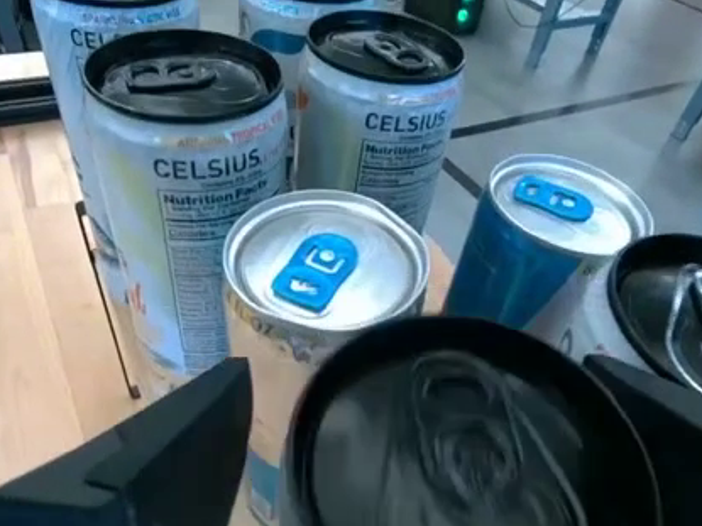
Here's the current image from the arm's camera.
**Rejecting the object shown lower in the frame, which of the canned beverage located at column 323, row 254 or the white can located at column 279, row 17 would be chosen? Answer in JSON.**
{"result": "the white can"}

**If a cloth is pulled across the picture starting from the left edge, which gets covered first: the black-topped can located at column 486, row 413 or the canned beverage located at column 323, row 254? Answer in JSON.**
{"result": "the canned beverage"}

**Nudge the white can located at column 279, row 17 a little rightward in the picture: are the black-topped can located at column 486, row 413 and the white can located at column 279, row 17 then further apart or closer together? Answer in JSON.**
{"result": "closer together"}

